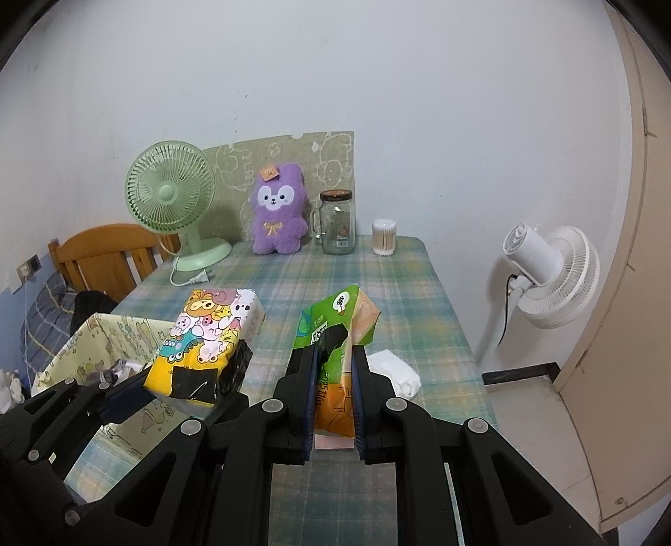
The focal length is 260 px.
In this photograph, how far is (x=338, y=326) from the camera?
0.385ft

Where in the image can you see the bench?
(399, 284)

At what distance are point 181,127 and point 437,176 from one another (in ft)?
2.332

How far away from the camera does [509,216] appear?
0.639 m

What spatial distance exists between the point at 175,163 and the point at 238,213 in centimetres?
26.5

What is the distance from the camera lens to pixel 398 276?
51.0cm

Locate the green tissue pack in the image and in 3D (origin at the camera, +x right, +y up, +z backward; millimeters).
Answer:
(337, 335), at (1, -28, -115)

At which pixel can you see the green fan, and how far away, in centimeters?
(170, 194), 46.0 centimeters

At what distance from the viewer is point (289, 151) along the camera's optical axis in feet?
2.012

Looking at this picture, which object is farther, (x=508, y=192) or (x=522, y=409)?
(x=522, y=409)

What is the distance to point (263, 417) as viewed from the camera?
7.0 centimetres

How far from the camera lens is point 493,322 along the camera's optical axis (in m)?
0.821

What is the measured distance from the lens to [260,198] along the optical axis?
1.968ft

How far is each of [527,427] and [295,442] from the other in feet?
4.146

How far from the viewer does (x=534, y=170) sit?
0.562 meters

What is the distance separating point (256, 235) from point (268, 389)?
1.364 ft

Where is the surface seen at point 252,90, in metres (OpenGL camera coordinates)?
(-0.206, 0.465, -0.530)

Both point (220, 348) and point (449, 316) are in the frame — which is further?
point (449, 316)

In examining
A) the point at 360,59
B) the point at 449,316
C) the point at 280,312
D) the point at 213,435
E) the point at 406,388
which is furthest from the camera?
the point at 360,59

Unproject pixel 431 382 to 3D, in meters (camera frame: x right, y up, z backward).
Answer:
(0.117, -0.131, -0.286)

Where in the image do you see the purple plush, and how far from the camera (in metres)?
(277, 210), 0.590 metres
